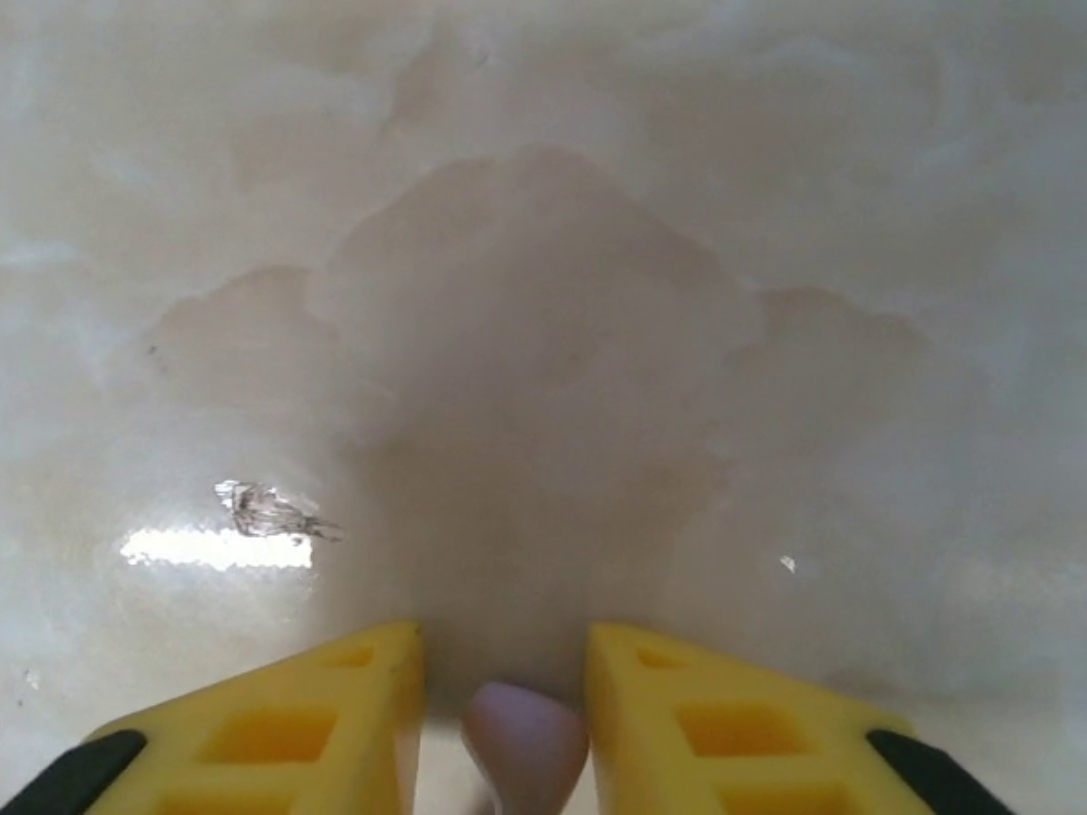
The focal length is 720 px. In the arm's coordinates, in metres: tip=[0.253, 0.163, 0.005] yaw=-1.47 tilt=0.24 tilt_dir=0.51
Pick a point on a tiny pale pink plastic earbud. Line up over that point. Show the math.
Tiny pale pink plastic earbud: at (525, 740)
Where the gripper would land: (507, 655)
Offset right in the picture ≈ 0.002 m
Offset up in the picture ≈ -0.006 m
Picture right, in the arm's axes = (cos(yaw), sin(yaw)) = (cos(-1.47), sin(-1.47)) = (0.101, -0.995)
Picture up, in the arm's axes = (-sin(yaw), cos(yaw)) = (0.995, 0.101)
Move = offset right × picture right + offset up × picture up = 0.002 × (0.101, -0.995) + (-0.006) × (0.995, 0.101) = (-0.006, -0.003) m
Target = tip + move = (0.253, 0.163) + (-0.006, -0.003) = (0.247, 0.160) m
Distance to move = √((-0.006)² + (-0.003)²) = 0.007 m
Lined up to begin with (within 0.02 m)? 0.007 < 0.02, so yes
